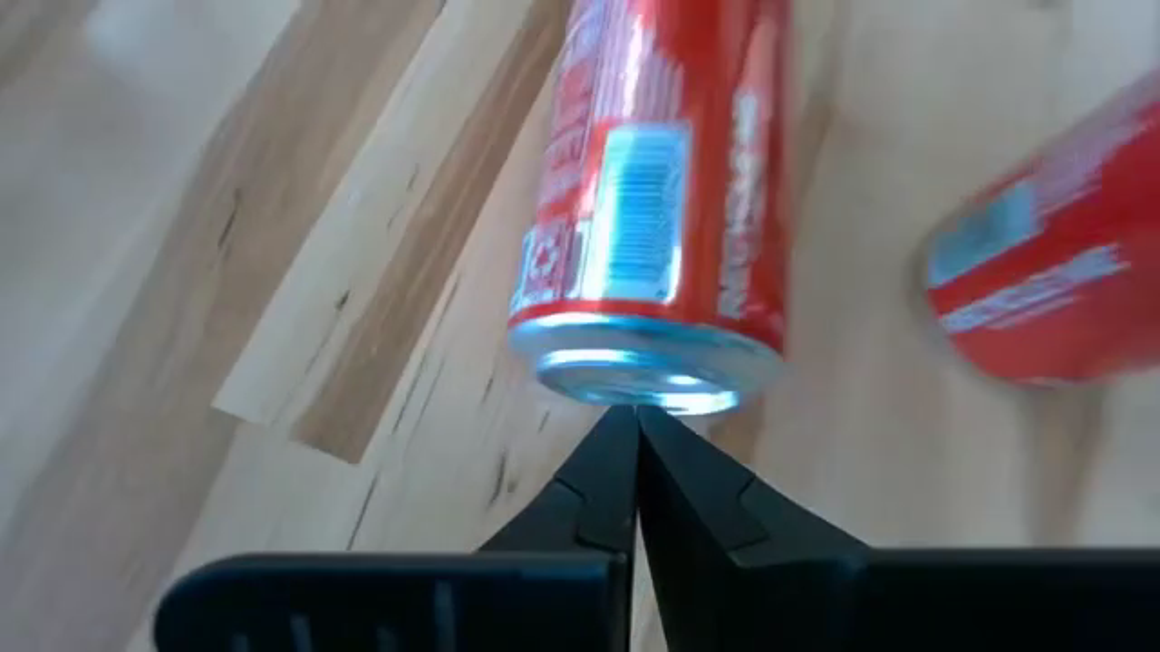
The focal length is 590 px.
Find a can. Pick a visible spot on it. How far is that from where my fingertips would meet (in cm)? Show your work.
Where the fingertips would meet: pixel (638, 434), depth ≈ 11.0 cm
Can: pixel (646, 326), depth ≈ 11.4 cm
Ahead = object depth - fingertip depth = 11.4 - 11.0 = 0.4 cm
Right of the fingertips ≈ 0.2 cm
Down from the fingertips ≈ -2.0 cm
Total distance = sqrt(ahead^2 + right^2 + down^2) = sqrt(0.4^2 + 0.2^2 + (-2.0)^2) = 2.0 cm
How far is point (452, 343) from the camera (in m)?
0.173
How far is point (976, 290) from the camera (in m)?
0.164
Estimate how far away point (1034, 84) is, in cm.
22.6
